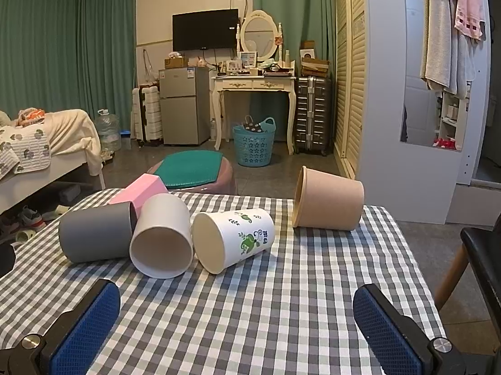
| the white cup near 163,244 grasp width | 6.4 cm |
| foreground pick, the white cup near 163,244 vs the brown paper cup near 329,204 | The white cup |
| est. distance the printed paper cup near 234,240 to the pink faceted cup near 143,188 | 20.0 cm |
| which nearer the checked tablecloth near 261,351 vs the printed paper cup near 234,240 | The checked tablecloth |
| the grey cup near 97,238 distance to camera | 31.1 cm |
